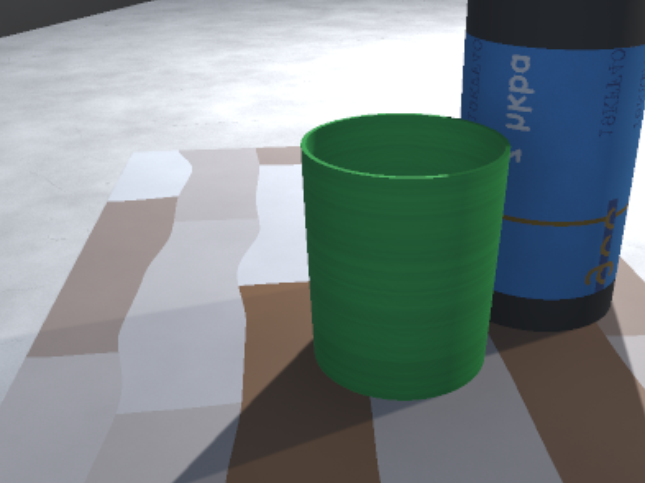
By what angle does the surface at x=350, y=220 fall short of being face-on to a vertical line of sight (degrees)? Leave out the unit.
88
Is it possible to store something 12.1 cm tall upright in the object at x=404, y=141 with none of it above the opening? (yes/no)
No
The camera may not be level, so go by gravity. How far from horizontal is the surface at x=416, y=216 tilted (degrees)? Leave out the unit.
89
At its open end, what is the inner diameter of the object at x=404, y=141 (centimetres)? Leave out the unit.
6.7
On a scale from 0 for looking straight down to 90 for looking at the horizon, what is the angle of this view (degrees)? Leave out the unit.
64
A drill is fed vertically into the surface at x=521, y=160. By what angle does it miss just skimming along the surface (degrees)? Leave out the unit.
0
